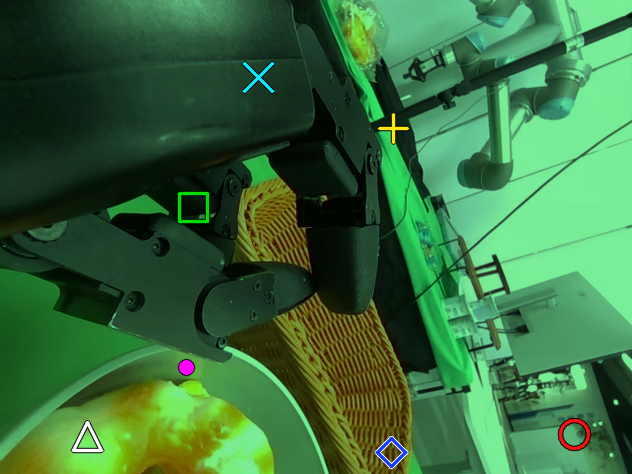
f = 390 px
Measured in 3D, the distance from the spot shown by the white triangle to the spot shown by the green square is 8.2 cm.
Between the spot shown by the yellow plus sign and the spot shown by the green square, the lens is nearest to the spot shown by the green square.
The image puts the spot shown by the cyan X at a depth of 7.3 cm.
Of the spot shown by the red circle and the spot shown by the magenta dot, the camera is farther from the spot shown by the red circle.
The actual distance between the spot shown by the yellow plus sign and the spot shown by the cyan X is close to 104.4 cm.
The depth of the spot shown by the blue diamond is 36.6 cm.
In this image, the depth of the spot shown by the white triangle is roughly 12.5 cm.
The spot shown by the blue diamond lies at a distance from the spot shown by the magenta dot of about 26.7 cm.
